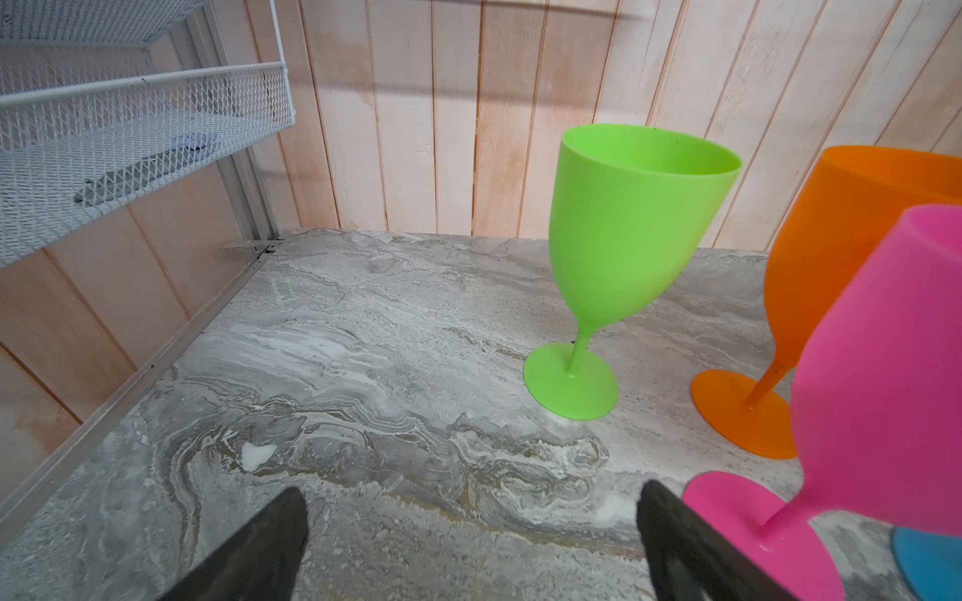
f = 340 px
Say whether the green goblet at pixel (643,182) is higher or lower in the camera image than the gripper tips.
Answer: Higher
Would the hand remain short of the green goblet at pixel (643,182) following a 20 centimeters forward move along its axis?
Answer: No
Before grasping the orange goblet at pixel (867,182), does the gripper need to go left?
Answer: No
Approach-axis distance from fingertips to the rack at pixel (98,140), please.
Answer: ~14.1 centimeters
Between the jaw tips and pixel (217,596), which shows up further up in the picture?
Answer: The jaw tips
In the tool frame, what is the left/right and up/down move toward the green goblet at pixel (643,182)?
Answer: Right: 7.4 centimeters, up: 6.9 centimeters
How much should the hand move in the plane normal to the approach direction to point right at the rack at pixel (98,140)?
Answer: Left: 19.8 centimeters, up: 8.3 centimeters
